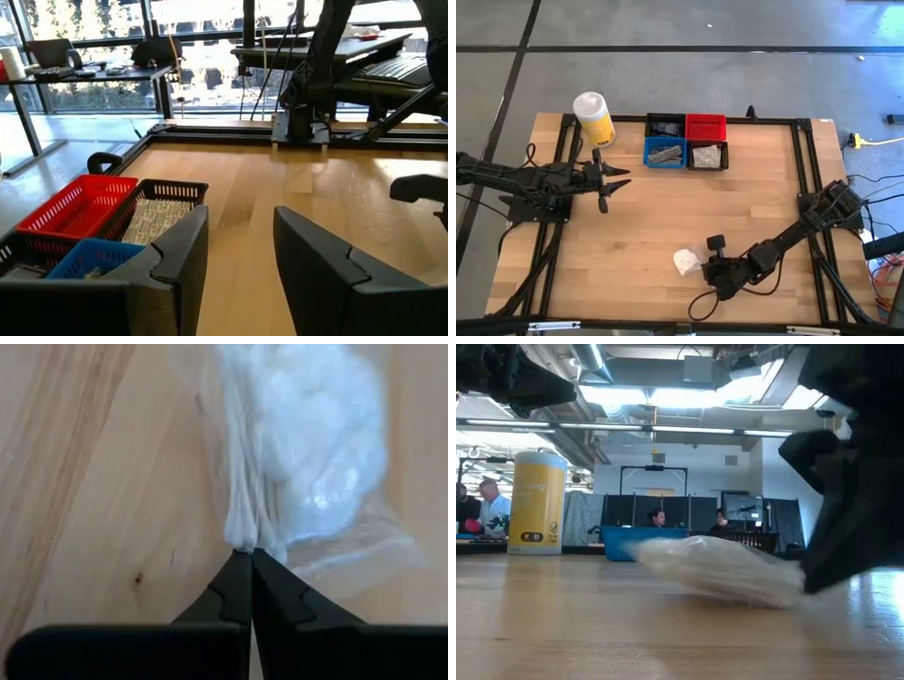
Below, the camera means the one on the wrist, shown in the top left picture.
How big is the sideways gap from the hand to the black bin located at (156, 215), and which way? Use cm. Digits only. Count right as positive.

-9.1

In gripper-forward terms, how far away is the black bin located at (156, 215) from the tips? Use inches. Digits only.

12.2

